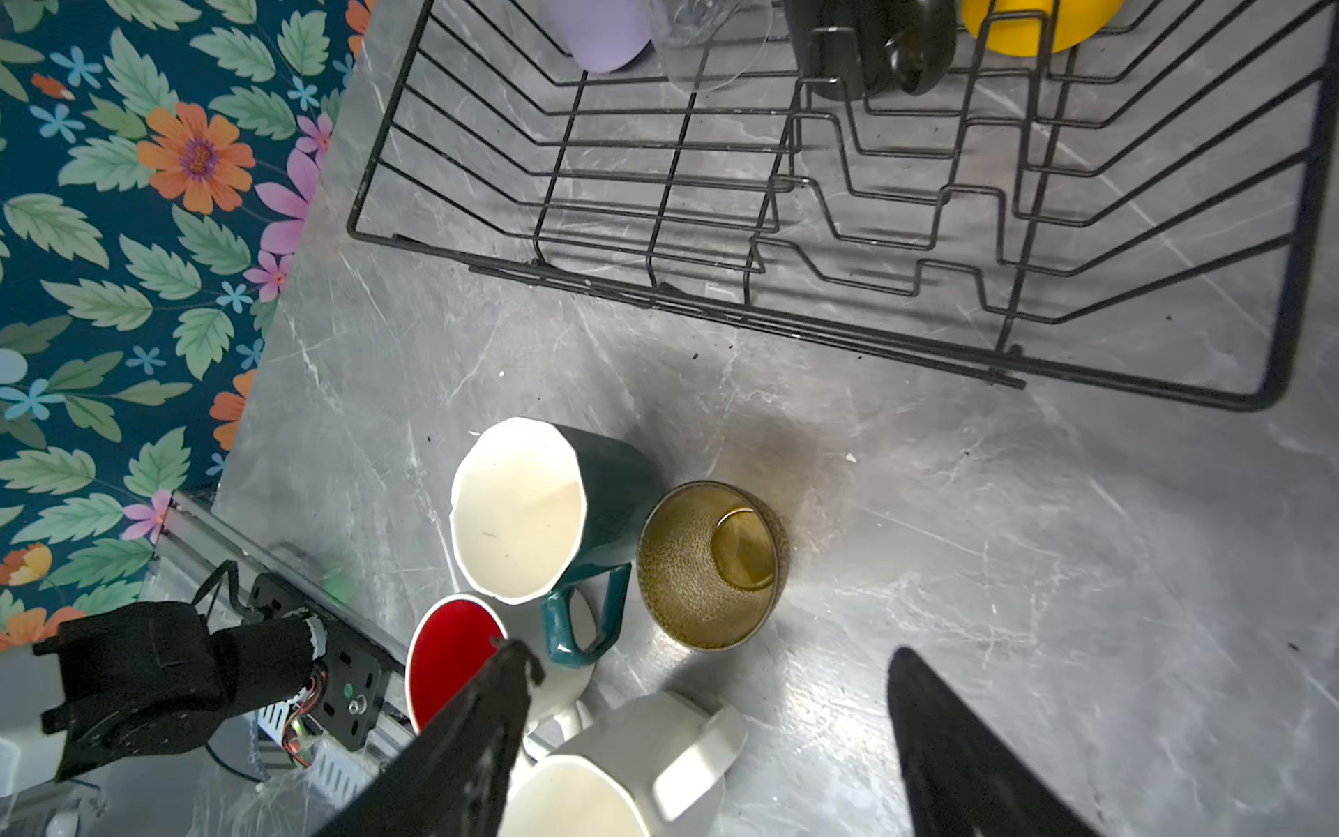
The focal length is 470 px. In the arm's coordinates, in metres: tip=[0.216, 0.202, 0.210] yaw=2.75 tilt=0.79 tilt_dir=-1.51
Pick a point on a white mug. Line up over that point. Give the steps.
White mug: pixel (630, 780)
Spot straight below the gripper: (833, 569)
Gap right in the picture ~ -0.071 m
Gap up in the picture ~ -0.071 m
Picture right, in the arm's axes = (cos(yaw), sin(yaw)) = (cos(2.75), sin(2.75)) = (-0.924, 0.382)
Picture up, in the arm's axes = (-sin(yaw), cos(yaw)) = (-0.382, -0.924)
Move = gap right * picture right + gap up * picture up = -0.071 * (-0.924, 0.382) + (-0.071) * (-0.382, -0.924) = (0.093, 0.038) m
Goal = tip + move = (0.216, 0.202) + (0.093, 0.038) = (0.309, 0.240) m
Distance to move = sqrt(0.093**2 + 0.038**2) = 0.100 m
Already lined up (within 0.02 m)? 0.100 >= 0.02, so no
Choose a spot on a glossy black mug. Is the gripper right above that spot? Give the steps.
Glossy black mug: pixel (876, 44)
Spot straight below the gripper: (833, 569)
Gap right in the picture ~ 0.049 m
Gap up in the picture ~ 0.255 m
Picture right, in the arm's axes = (cos(yaw), sin(yaw)) = (cos(2.75), sin(2.75)) = (-0.924, 0.382)
Picture up, in the arm's axes = (-sin(yaw), cos(yaw)) = (-0.382, -0.924)
Move = gap right * picture right + gap up * picture up = 0.049 * (-0.924, 0.382) + 0.255 * (-0.382, -0.924) = (-0.143, -0.217) m
Goal = tip + move = (0.216, 0.202) + (-0.143, -0.217) = (0.073, -0.015) m
Distance to move = sqrt((-0.143)**2 + (-0.217)**2) = 0.260 m
Lined up (within 0.02 m)? 0.260 >= 0.02, so no
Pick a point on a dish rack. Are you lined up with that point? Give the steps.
Dish rack: pixel (1067, 216)
Spot straight below the gripper: (833, 569)
Gap right in the picture ~ 0.138 m
Gap up in the picture ~ 0.177 m
Picture right, in the arm's axes = (cos(yaw), sin(yaw)) = (cos(2.75), sin(2.75)) = (-0.924, 0.382)
Picture up, in the arm's axes = (-sin(yaw), cos(yaw)) = (-0.382, -0.924)
Move = gap right * picture right + gap up * picture up = 0.138 * (-0.924, 0.382) + 0.177 * (-0.382, -0.924) = (-0.195, -0.111) m
Goal = tip + move = (0.216, 0.202) + (-0.195, -0.111) = (0.021, 0.091) m
Distance to move = sqrt((-0.195)**2 + (-0.111)**2) = 0.224 m
Lined up (within 0.02 m)? 0.224 >= 0.02, so no
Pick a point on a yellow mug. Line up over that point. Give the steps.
Yellow mug: pixel (1015, 36)
Spot straight below the gripper: (833, 569)
Gap right in the picture ~ 0.116 m
Gap up in the picture ~ 0.253 m
Picture right, in the arm's axes = (cos(yaw), sin(yaw)) = (cos(2.75), sin(2.75)) = (-0.924, 0.382)
Picture up, in the arm's axes = (-sin(yaw), cos(yaw)) = (-0.382, -0.924)
Move = gap right * picture right + gap up * picture up = 0.116 * (-0.924, 0.382) + 0.253 * (-0.382, -0.924) = (-0.204, -0.189) m
Goal = tip + move = (0.216, 0.202) + (-0.204, -0.189) = (0.012, 0.013) m
Distance to move = sqrt((-0.204)**2 + (-0.189)**2) = 0.278 m
Already lined up (within 0.02 m)? 0.278 >= 0.02, so no
